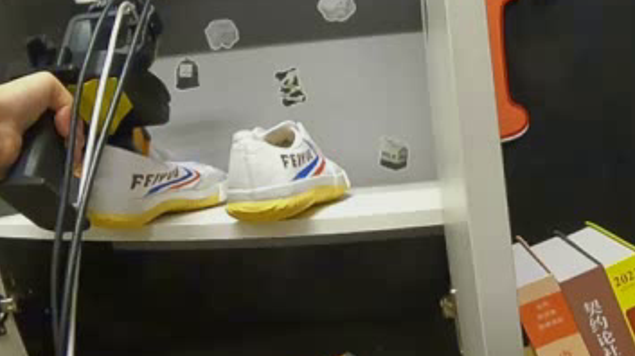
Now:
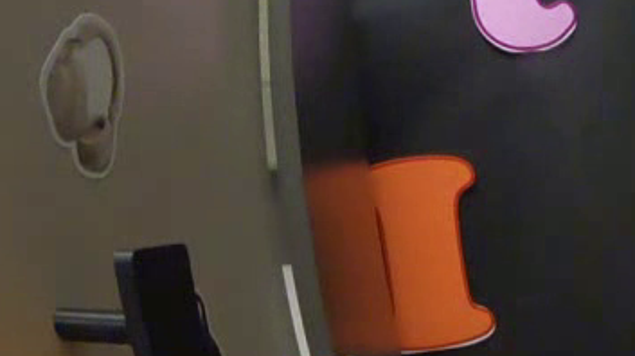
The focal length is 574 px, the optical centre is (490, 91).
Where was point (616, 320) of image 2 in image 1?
[631, 116]
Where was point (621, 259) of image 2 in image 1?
[634, 69]
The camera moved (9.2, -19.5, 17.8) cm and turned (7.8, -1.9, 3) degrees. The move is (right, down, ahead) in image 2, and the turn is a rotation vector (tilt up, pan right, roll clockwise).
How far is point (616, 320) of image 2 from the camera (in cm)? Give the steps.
Match in image 1: (631, 116)
Lens distortion: too large to triangulate
Depth by eye ≈ 73.3 cm
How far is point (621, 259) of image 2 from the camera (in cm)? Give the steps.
Match in image 1: (634, 69)
Lens distortion: too large to triangulate
Depth by eye ≈ 75.8 cm
